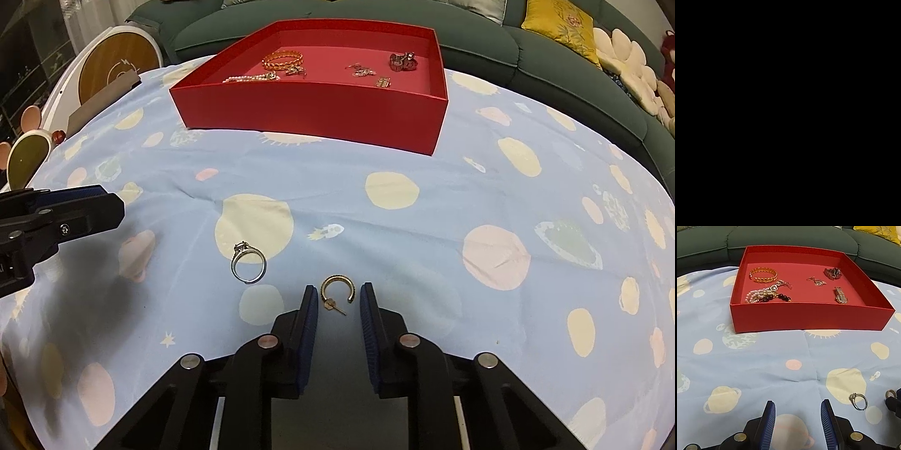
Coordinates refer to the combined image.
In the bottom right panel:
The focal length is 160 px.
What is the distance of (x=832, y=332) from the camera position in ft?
0.779

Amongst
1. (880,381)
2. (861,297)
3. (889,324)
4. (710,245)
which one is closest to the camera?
(880,381)

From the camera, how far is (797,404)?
0.538 ft

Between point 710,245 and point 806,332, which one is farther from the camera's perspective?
point 710,245

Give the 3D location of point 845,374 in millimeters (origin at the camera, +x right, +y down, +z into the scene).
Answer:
(70, 44, 193)

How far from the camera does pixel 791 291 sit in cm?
30.0

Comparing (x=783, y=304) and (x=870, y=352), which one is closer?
(x=783, y=304)

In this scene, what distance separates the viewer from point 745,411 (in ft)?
0.504

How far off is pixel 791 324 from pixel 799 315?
0.057ft

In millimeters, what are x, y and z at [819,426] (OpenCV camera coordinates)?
(31, 89, 149)

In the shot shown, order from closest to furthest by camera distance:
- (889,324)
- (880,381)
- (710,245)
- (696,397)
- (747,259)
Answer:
(696,397), (880,381), (889,324), (747,259), (710,245)

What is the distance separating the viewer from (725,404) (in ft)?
0.512

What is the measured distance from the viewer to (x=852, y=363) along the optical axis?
20.5 centimetres

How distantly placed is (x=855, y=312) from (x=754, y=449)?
20.8 centimetres

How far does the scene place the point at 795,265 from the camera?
0.379 metres

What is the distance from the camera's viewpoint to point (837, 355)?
21.1 cm

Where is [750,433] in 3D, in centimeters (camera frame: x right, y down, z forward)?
(-2.2, 5.3, 8.0)

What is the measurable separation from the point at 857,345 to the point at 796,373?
0.337 ft

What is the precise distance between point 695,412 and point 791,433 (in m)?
0.105

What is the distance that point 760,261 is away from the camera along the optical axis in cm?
37.1

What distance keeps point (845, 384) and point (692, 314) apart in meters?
0.256

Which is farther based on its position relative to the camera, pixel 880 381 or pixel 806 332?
pixel 806 332

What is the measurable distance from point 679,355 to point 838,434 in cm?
21.5
